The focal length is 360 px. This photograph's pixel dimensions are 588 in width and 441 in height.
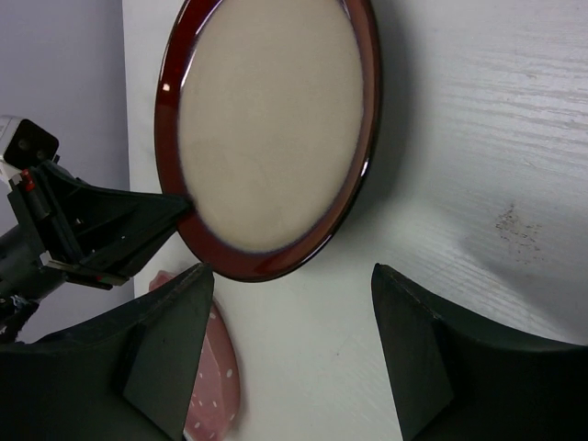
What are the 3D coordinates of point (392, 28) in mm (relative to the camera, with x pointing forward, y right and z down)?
(170, 48, -90)

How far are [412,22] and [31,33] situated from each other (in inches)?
18.13

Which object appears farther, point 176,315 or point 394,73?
point 394,73

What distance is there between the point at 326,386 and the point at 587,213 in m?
0.188

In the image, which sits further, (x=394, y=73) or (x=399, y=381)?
(x=394, y=73)

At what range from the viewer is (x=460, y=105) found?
0.152 metres

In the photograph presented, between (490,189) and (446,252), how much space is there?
0.035 m

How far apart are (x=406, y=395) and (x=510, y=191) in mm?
91

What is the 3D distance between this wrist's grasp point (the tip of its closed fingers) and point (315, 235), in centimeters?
4.4

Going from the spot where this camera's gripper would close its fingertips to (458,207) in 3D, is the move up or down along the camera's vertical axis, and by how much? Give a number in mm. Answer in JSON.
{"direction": "up", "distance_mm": 26}

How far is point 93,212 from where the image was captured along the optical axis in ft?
0.869

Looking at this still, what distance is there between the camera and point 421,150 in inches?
6.66

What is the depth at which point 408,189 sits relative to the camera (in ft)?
0.582

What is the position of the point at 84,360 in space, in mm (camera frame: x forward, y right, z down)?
(60, -35, 24)

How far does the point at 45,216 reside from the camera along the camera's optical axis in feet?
0.824

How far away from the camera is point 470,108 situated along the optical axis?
0.149 metres

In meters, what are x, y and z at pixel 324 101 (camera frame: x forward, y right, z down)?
(0.199, 0.019, -0.065)

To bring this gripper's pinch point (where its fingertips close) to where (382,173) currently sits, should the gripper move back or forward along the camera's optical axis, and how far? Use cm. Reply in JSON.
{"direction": "forward", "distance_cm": 3.8}

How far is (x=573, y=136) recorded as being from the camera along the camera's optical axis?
0.409 ft

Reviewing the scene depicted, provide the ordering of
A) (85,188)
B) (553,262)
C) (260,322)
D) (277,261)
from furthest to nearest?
(260,322) → (85,188) → (277,261) → (553,262)

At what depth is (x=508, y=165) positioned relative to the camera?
14.2 centimetres

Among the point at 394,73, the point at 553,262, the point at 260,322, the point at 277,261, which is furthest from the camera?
the point at 260,322

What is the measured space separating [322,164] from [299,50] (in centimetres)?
6.9

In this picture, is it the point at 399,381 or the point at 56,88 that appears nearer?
the point at 399,381

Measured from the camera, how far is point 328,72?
0.638ft

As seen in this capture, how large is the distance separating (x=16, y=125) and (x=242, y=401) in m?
0.313

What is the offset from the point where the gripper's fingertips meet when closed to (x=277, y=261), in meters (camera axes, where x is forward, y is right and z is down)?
(0.061, -0.007, 0.004)
